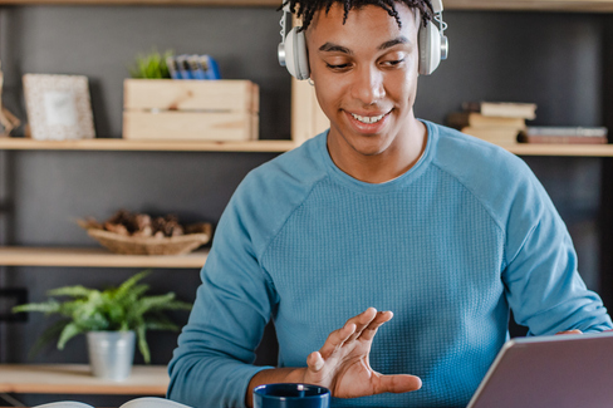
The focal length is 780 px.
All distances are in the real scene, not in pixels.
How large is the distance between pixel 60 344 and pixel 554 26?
78.6 inches

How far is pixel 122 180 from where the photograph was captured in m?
2.74

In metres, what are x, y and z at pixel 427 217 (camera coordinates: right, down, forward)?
(0.21, 0.02, 1.33)

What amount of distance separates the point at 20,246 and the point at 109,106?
23.3 inches

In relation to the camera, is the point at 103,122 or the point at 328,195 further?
the point at 103,122

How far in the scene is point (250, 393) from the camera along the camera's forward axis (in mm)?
1107

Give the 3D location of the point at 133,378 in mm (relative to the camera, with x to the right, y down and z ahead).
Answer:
(-556, 562, 2477)

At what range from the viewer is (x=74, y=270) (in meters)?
2.74

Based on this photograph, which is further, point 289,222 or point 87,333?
point 87,333

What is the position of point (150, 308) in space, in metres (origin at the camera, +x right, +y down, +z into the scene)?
(-0.53, 0.35, 2.61)

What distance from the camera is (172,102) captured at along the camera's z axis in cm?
244

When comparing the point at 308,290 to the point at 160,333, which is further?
the point at 160,333

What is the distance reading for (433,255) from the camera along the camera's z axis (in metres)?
1.31

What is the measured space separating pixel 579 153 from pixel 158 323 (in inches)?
58.3

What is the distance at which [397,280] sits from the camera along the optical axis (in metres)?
1.30

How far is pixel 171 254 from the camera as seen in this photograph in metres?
2.45

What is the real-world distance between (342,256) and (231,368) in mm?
283

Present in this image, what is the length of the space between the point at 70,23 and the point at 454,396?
203 centimetres

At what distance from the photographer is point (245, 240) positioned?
1357mm

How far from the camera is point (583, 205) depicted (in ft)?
9.25

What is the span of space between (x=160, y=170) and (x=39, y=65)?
57cm
